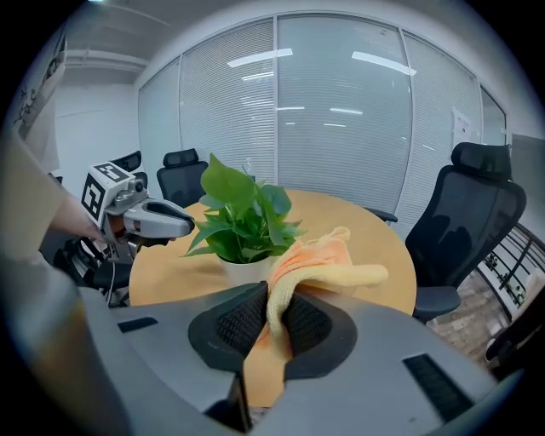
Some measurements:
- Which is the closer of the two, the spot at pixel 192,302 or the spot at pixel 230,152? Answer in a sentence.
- Of the spot at pixel 192,302 and the spot at pixel 230,152, the shallower in depth is the spot at pixel 192,302.
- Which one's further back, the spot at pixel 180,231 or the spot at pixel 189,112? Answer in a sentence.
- For the spot at pixel 180,231 versus the spot at pixel 189,112, the deeper object is the spot at pixel 189,112.
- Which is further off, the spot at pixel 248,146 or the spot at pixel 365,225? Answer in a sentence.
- Comparing how far the spot at pixel 248,146 and the spot at pixel 365,225 are from the camera, the farther is the spot at pixel 248,146.
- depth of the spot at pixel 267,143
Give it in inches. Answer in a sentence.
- From where the picture was taken, the spot at pixel 267,143 is about 38.4 in away.
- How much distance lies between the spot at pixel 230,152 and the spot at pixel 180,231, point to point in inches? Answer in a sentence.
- The estimated distance from the spot at pixel 180,231 to the spot at pixel 230,152 is 45.0 in.
